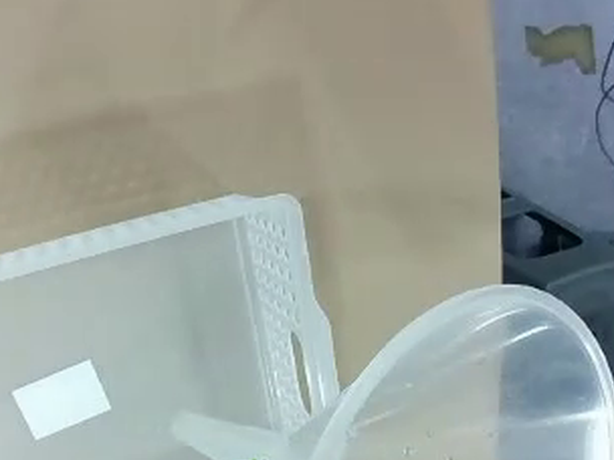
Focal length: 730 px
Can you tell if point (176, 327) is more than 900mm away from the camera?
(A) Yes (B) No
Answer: (B) No
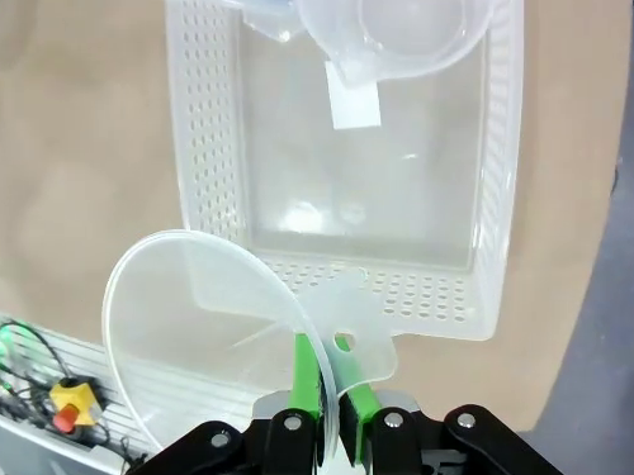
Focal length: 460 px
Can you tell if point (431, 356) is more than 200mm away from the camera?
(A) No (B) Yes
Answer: (B) Yes
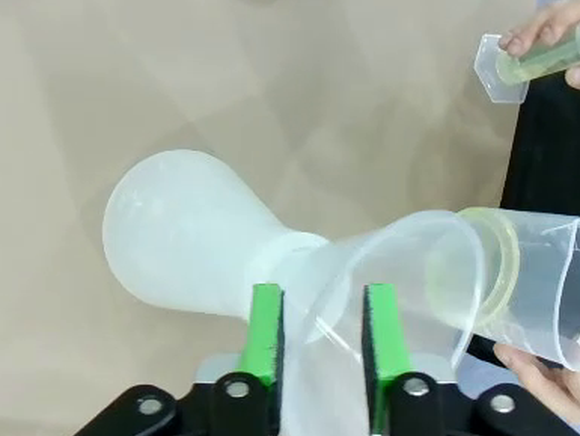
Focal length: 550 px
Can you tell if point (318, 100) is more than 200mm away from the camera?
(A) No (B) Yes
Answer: (B) Yes
